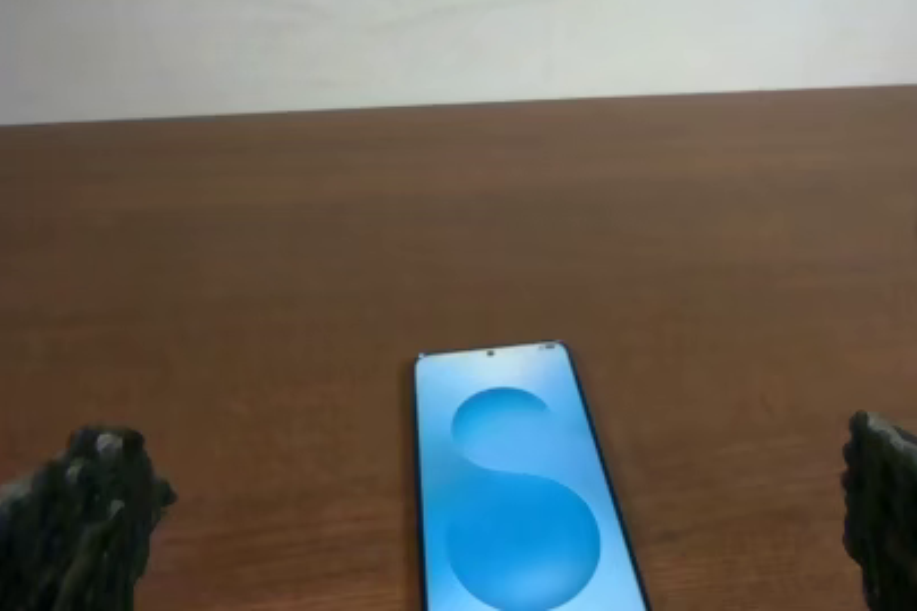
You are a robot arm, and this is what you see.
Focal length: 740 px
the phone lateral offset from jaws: Right: 6 mm.
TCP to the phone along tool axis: 120 mm.
